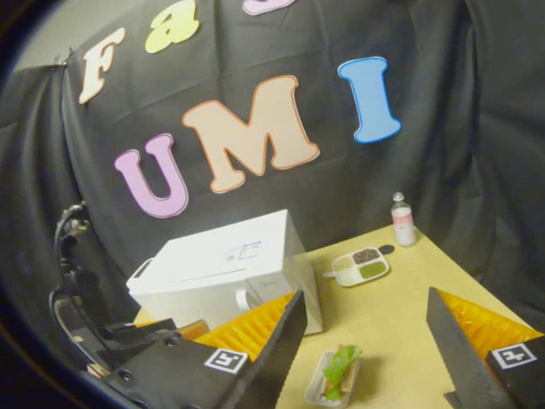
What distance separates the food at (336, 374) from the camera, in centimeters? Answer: 30.3 cm
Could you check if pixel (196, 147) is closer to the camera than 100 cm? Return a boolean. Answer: true
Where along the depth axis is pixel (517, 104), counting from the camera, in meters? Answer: 0.436 m
